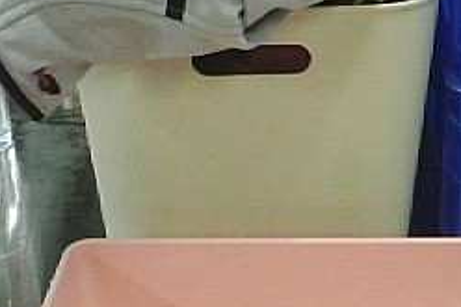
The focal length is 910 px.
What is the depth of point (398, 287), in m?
0.586
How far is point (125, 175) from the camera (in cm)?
63.0
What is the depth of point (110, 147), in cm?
62.3
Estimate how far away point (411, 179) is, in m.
0.661
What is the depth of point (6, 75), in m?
0.495
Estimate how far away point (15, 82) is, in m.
0.499
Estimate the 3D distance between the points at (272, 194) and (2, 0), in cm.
23.6
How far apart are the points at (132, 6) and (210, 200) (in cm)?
19.8
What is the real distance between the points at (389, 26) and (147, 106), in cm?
16.7
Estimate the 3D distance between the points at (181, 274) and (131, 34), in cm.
16.3
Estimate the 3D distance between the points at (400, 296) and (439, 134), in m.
0.157
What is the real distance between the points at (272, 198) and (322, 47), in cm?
11.9
